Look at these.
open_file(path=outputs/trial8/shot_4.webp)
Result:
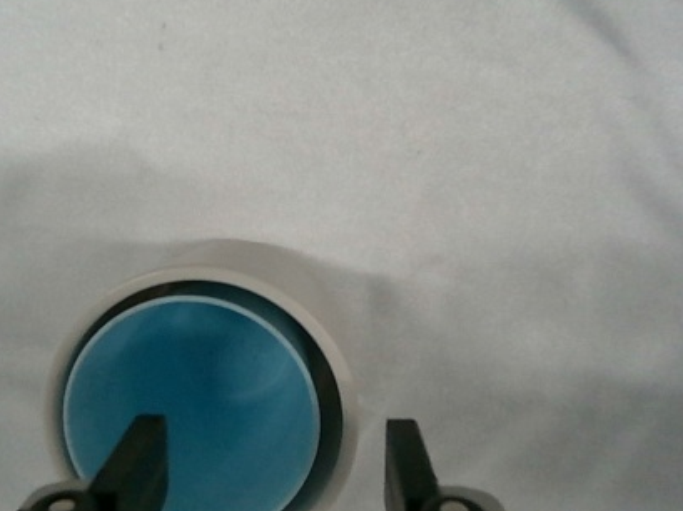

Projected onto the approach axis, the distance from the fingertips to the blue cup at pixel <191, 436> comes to three centimetres.
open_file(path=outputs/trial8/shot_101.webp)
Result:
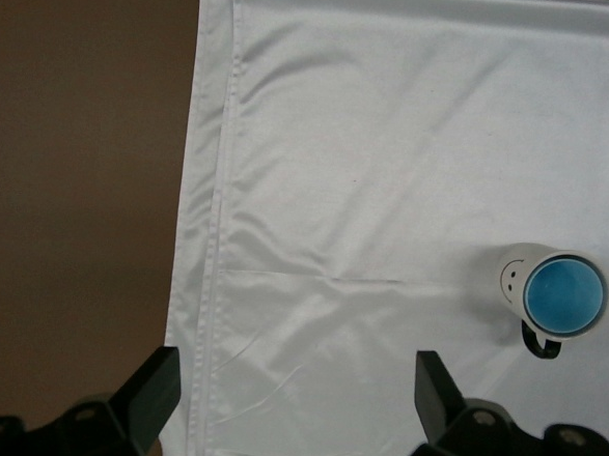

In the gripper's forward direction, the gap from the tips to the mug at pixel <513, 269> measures twenty-eight centimetres.
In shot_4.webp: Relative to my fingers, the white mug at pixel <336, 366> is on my right.
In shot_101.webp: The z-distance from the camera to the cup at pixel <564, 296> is forty-one centimetres.
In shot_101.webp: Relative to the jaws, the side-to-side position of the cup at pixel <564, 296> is twenty-six centimetres right.
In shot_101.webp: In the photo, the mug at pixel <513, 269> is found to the right of the gripper.
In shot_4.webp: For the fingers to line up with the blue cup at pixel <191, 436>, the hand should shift three centimetres left.
